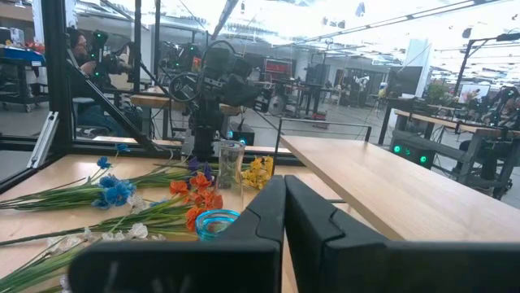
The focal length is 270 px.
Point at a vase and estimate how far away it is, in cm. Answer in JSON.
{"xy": [231, 149], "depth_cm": 49.7}
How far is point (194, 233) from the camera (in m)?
0.412
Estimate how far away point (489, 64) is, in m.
3.528
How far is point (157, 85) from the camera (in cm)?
206.8
